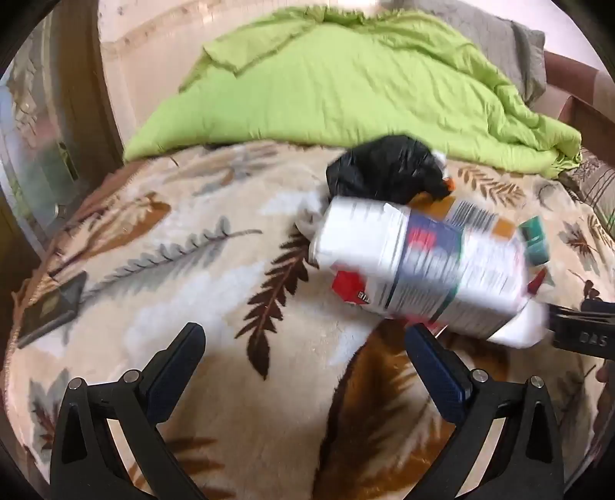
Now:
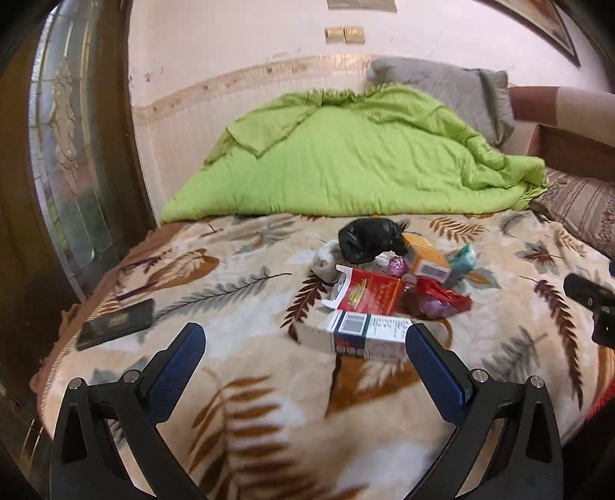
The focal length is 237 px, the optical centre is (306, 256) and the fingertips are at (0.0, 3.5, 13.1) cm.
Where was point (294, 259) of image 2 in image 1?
[271, 205]
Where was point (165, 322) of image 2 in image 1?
[90, 310]
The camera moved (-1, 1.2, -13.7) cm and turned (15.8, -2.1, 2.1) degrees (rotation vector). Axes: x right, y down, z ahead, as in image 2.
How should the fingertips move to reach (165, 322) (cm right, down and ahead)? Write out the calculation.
Same point in image 1: (90, 310)
Lens distortion: too large to triangulate
Depth ~ 28.3 cm
Right of the camera ~ -20.0 cm
Down from the camera ~ 9.3 cm
Offset = (right, down, depth) - fingertips = (-20.0, 9.3, 28.3) - (0.0, 3.5, 13.1) = (-20.0, 5.8, 15.2) cm
Between the fingers? no
